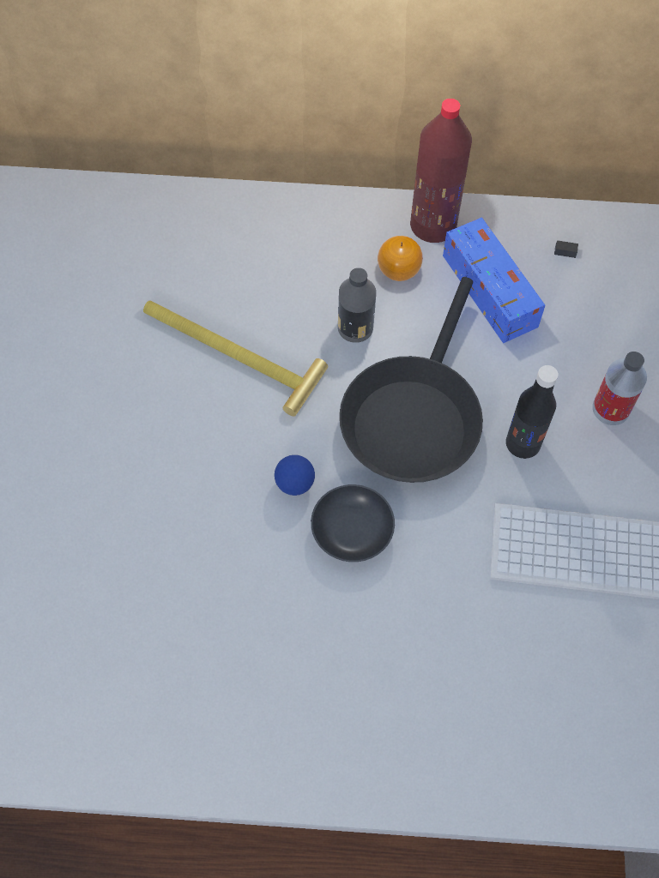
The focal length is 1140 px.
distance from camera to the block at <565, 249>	2.09 meters.
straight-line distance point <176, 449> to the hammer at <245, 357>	0.20 meters.
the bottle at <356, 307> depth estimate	1.92 meters.
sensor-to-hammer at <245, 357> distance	1.97 meters.
